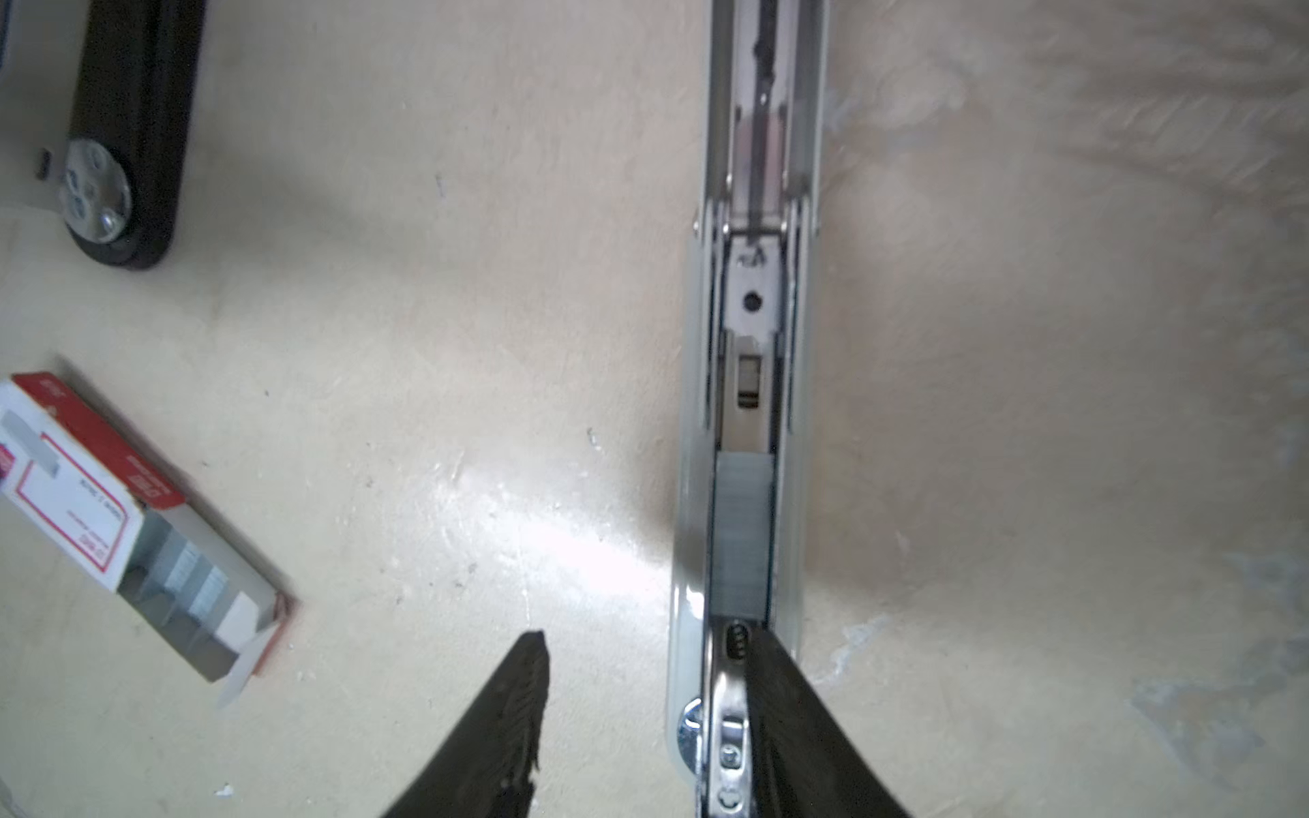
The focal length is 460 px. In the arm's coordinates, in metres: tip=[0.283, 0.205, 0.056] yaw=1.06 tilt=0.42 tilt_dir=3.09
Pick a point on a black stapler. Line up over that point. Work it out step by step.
Black stapler: at (128, 128)
Spot straight below the gripper: (669, 574)
Error right in the image ≈ -0.168 m
Error up in the image ≈ 0.125 m
Image right, in the arm's axes = (cos(yaw), sin(yaw)) = (cos(1.06), sin(1.06)) = (0.489, 0.872)
Image up, in the arm's axes = (-sin(yaw), cos(yaw)) = (-0.872, 0.489)
Move = error right × image right + error up × image up = -0.168 × (0.489, 0.872) + 0.125 × (-0.872, 0.489) = (-0.191, -0.085) m
Goal = tip + move = (0.283, 0.205) + (-0.191, -0.085) = (0.092, 0.120) m
Length of the move = √((-0.191)² + (-0.085)²) = 0.209 m
Lined up to begin with (within 0.02 m)? 0.209 ≥ 0.02, so no
